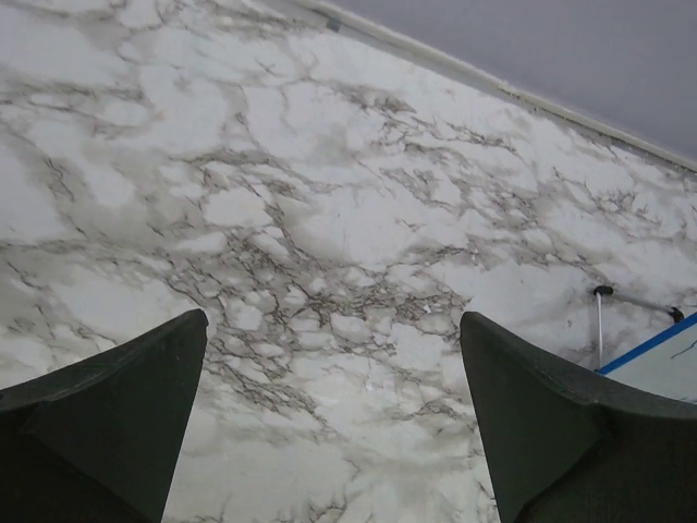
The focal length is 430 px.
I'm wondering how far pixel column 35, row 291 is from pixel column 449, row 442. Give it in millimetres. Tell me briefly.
They're about 355mm apart.
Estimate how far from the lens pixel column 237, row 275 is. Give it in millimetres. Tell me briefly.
It's about 361mm away.
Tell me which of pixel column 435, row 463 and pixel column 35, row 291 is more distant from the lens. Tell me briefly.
Pixel column 435, row 463, it's more distant.
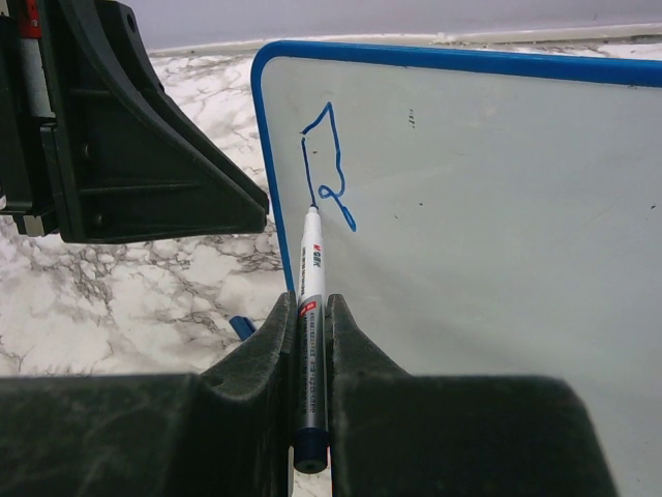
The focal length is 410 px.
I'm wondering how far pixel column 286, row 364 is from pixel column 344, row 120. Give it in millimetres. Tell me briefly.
They're about 114mm apart.
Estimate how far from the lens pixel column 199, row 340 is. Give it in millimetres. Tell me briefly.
It's about 354mm away.
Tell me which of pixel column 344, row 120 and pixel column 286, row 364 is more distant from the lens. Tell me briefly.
Pixel column 344, row 120, it's more distant.
